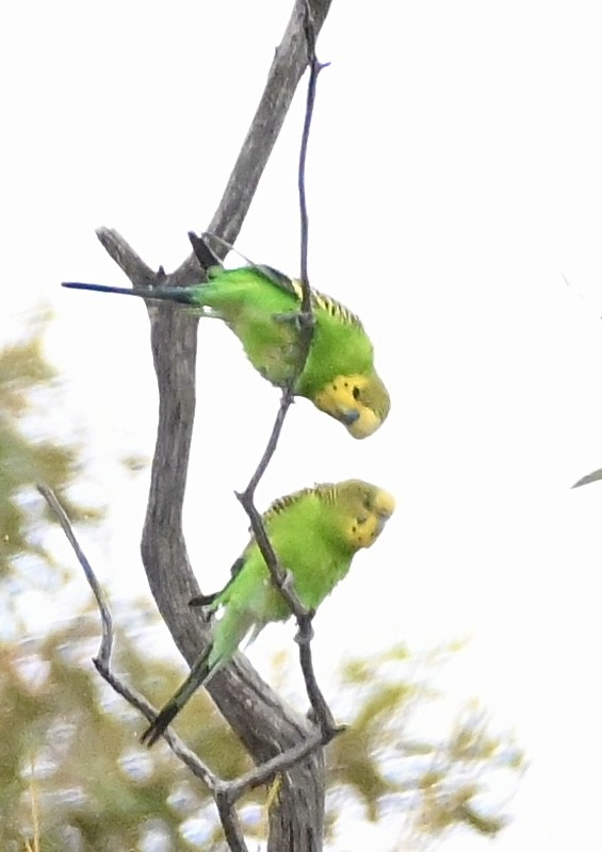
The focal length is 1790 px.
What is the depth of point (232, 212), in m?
0.932
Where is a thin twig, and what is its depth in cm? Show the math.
Pixel: (285, 407)
Opposite edges: (306, 2), (322, 737)
Size in the image = sqrt((322 - 306)**2 + (737 - 2)**2) = 735 px
Actual size ~ 34.0 cm
Distance = focal length * actual size / size in the image = 1790 * 34.0 / 735 = 82.8 cm
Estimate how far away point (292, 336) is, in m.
0.864
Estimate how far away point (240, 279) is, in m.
0.889
